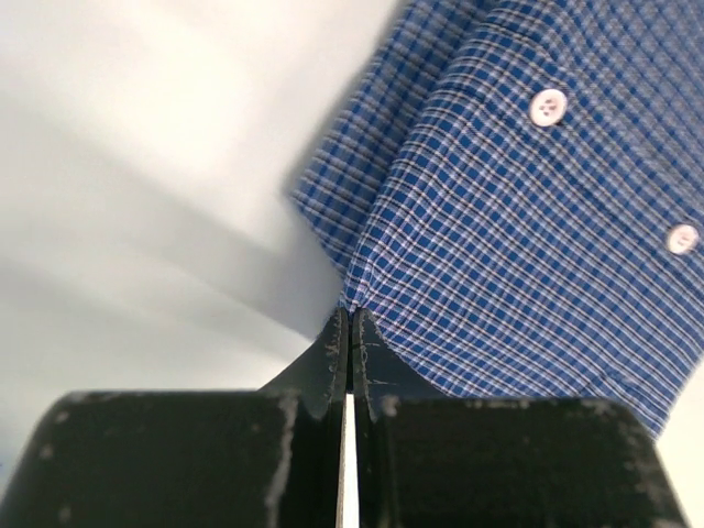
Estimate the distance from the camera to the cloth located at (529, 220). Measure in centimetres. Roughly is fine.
19cm.
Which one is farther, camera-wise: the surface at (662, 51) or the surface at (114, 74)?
The surface at (662, 51).
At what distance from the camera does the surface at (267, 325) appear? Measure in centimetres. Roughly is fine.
18cm.
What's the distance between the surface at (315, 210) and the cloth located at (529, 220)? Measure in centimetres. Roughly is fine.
9cm.
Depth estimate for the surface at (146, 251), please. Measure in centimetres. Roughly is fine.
16cm.
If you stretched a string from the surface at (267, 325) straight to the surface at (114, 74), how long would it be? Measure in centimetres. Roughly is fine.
11cm.
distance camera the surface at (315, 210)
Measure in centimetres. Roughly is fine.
17cm.
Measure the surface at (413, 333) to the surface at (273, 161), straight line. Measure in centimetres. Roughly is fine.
9cm.
